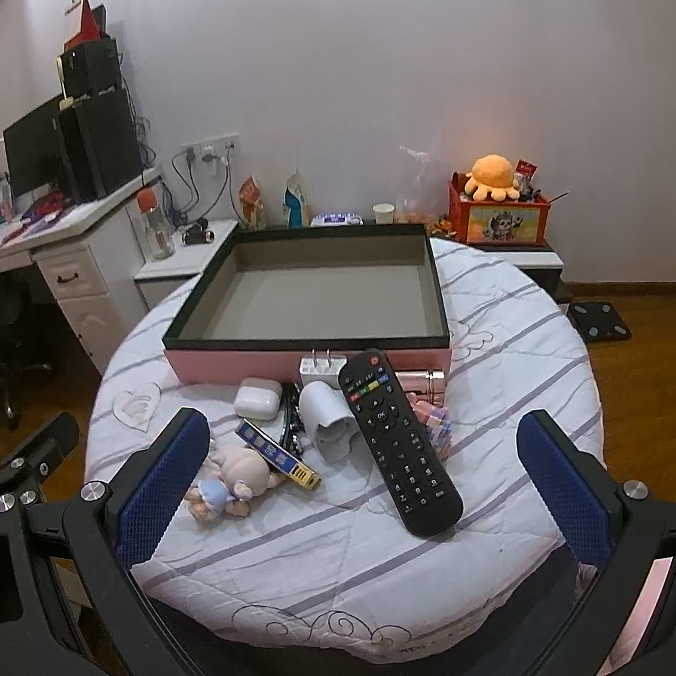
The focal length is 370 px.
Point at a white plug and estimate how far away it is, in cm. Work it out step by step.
Pixel: (321, 369)
Opposite edges: (299, 366), (339, 372)
Size in the image = sqrt((339 - 299)**2 + (372 - 366)**2) = 40 px
Actual size ~ 3.5 cm
Depth = focal length * actual size / size in the image = 370 * 3.5 / 40 = 32.4 cm
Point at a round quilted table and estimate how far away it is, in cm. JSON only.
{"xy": [517, 378], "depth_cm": 33.4}
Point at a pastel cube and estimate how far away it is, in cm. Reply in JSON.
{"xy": [437, 428], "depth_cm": 26.0}
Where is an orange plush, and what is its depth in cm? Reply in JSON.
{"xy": [494, 180], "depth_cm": 109.3}
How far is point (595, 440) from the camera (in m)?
0.269
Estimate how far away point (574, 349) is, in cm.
35.7
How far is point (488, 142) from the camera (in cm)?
118.5
